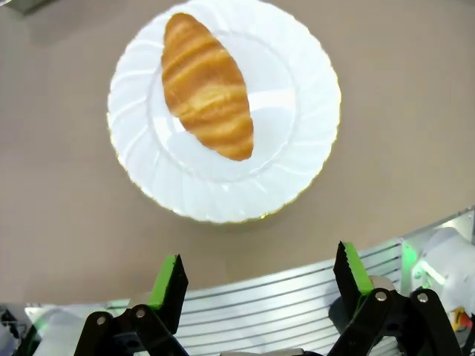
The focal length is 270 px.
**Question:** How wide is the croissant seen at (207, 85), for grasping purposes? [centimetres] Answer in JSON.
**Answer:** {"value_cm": 6.9}

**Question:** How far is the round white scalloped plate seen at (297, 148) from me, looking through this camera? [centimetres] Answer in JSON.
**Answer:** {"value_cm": 25.5}

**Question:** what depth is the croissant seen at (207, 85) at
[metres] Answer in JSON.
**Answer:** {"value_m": 0.204}

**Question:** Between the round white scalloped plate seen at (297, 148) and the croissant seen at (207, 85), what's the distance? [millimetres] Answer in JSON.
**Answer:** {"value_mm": 106}

